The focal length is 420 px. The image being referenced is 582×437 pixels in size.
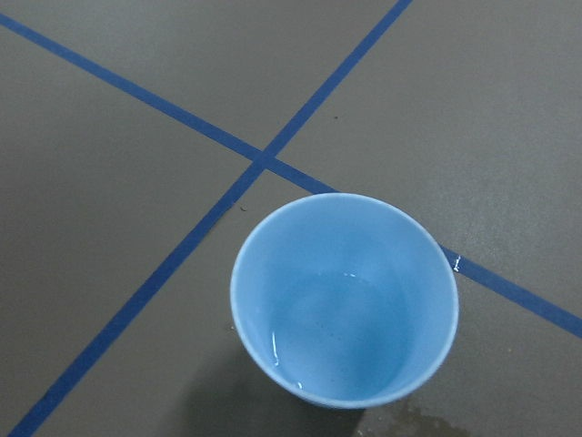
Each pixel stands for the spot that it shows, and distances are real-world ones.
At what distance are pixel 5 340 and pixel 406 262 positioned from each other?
21.2cm

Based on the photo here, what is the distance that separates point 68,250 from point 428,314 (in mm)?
206

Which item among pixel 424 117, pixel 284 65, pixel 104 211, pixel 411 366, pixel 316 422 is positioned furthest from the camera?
pixel 284 65

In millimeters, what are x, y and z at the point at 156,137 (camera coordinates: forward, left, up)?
(290, 93, 55)

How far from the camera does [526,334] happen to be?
214 millimetres

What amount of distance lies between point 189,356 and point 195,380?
12 mm

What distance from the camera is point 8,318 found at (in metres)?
0.230

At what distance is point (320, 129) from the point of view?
0.942 feet

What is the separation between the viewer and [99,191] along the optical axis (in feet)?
0.884

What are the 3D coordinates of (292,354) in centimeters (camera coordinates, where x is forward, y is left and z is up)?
(20.7, -0.1, -6.8)

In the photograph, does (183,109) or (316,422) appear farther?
(183,109)

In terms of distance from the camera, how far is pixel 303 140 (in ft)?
0.930

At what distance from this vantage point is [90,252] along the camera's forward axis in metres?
0.248

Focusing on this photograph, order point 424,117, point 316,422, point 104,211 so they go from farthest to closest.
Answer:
point 424,117 > point 104,211 > point 316,422

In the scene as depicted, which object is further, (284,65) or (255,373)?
(284,65)

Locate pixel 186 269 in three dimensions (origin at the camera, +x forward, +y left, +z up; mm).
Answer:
(240, 60, -30)

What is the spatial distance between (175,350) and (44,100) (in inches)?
8.70

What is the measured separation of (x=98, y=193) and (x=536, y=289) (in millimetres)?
264

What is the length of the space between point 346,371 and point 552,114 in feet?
0.736

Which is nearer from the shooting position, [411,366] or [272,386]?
[411,366]

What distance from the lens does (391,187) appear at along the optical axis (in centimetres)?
26.2

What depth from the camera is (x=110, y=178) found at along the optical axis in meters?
0.274

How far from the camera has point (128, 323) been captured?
225 millimetres
